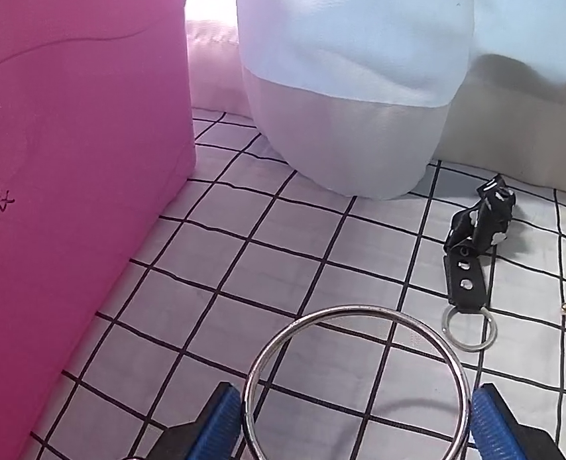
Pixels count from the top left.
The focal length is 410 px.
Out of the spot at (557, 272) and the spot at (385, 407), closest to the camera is the spot at (385, 407).
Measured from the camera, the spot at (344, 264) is 22.5 cm away.
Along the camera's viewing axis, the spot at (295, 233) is 24.5 cm out.
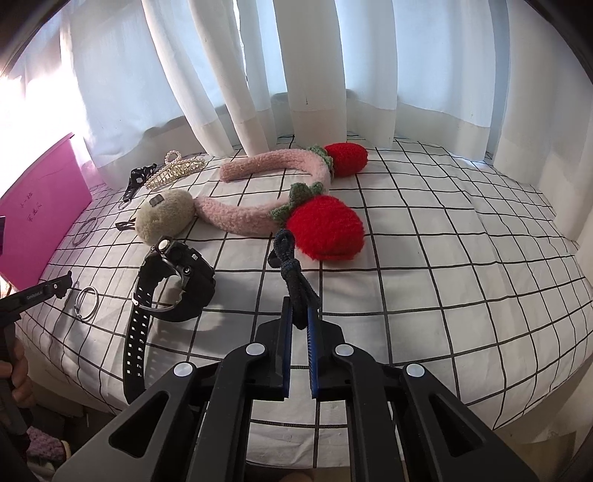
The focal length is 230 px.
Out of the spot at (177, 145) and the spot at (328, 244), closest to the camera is the spot at (328, 244).
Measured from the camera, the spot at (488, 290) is 14.4 cm away.
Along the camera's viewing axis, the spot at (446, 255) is 17.6 cm out.
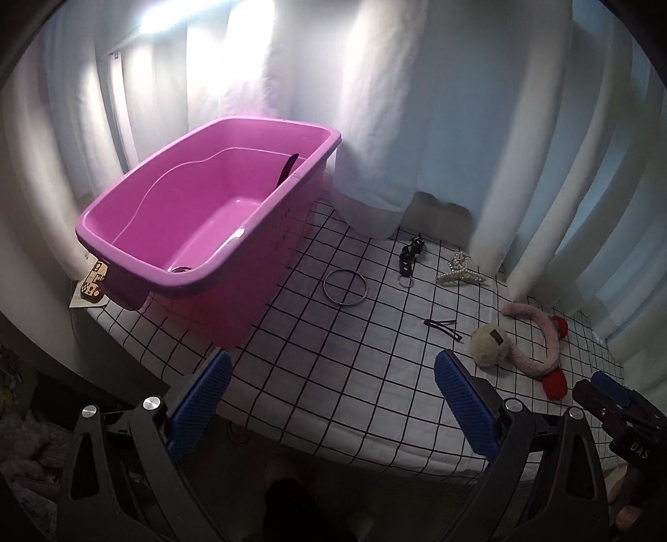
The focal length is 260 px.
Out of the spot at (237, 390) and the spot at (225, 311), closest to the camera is the spot at (225, 311).
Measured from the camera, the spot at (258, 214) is 21.2 cm away.
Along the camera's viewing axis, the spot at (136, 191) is 27.4 cm out.
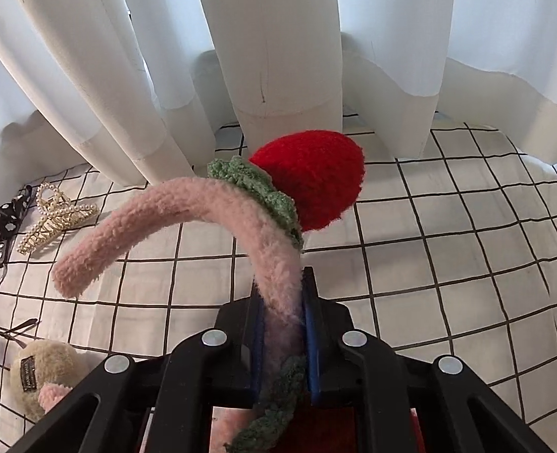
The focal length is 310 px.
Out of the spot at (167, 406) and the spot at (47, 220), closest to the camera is the spot at (167, 406).
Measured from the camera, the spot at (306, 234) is 23.2 cm away.
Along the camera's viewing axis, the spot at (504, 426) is 4.4 cm out.
